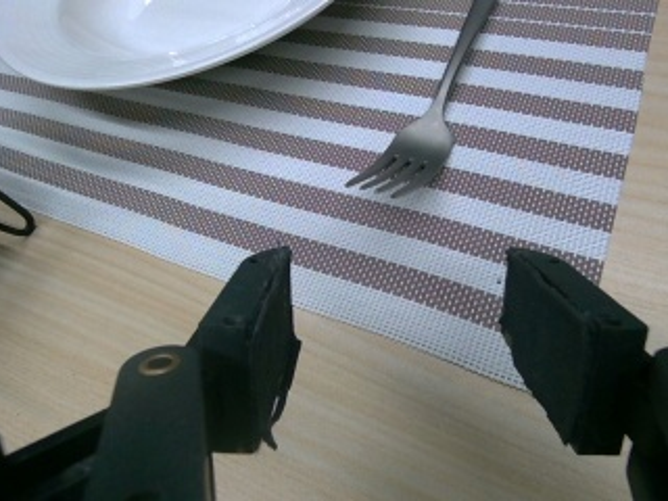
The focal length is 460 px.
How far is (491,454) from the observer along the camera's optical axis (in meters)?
0.123

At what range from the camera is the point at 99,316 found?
175 millimetres

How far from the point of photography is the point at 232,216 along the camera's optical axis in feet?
0.604

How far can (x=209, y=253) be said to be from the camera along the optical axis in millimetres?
177

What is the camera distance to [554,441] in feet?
0.397

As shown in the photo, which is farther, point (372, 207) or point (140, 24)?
point (140, 24)

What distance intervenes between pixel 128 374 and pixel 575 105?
7.13 inches

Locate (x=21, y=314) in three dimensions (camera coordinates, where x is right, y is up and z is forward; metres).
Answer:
(-0.122, -0.025, 0.184)

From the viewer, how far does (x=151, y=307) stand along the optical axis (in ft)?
0.563

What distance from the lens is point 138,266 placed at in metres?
0.182

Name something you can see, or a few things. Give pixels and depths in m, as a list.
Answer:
- fork (433, 115): 0.183 m

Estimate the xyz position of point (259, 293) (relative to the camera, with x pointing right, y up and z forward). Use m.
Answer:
(-0.013, -0.008, 0.082)

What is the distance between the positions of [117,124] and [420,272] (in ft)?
0.558

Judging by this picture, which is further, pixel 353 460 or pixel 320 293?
pixel 320 293

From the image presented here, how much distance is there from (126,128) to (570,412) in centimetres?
22.5

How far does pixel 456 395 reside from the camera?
0.133 meters

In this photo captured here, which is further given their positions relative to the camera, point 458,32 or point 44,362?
point 458,32

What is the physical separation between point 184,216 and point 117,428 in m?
0.143
